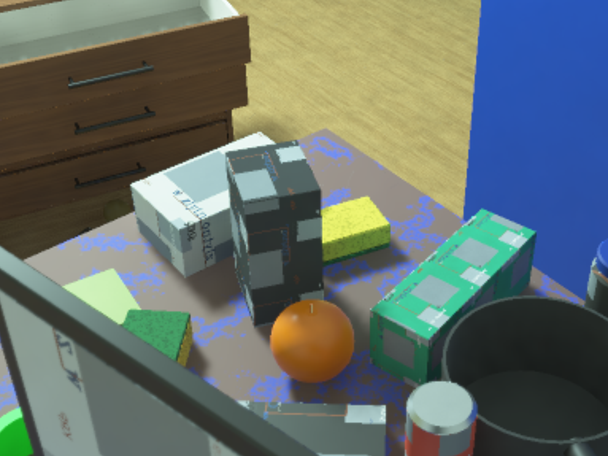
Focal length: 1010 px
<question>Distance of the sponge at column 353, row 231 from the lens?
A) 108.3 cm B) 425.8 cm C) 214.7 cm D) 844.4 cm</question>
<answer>A</answer>
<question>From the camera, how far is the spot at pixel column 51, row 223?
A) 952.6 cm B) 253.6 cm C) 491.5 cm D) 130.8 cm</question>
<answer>B</answer>
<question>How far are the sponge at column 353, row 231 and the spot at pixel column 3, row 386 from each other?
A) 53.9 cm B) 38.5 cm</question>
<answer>B</answer>
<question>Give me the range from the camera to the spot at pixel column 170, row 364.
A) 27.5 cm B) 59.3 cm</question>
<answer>A</answer>
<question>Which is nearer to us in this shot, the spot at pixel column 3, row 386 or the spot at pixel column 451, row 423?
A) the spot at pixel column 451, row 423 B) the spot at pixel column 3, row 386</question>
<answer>A</answer>
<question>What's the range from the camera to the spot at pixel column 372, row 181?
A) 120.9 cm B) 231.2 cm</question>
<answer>A</answer>
